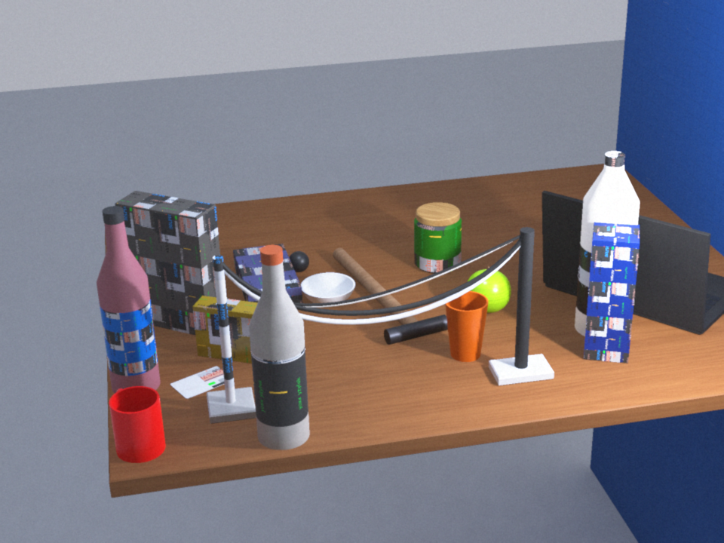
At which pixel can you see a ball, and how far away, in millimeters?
[299,261], 2114 millimeters

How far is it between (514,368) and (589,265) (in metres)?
0.214

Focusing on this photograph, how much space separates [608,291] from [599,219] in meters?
0.117

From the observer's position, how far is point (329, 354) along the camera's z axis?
73.57 inches

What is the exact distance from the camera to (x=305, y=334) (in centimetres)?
193.0

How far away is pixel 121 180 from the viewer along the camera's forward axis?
4870 millimetres

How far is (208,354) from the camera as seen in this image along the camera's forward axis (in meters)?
1.867

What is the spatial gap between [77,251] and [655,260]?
2.834 metres

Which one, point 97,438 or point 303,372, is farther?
point 97,438

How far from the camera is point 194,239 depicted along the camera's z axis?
1.845m

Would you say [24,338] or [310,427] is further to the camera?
[24,338]

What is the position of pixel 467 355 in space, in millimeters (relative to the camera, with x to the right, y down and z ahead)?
(169, 135, 1830)

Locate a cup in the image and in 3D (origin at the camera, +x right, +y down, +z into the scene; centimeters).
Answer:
(466, 325), at (16.5, 8.5, 179.8)

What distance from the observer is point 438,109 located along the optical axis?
5.596m

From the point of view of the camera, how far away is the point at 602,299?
178.0cm

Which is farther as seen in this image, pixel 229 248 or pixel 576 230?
pixel 229 248

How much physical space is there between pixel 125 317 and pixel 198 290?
8.10 inches

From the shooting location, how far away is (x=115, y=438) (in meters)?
1.615

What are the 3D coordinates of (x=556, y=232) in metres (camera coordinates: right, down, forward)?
(0.338, -0.068, 1.984)
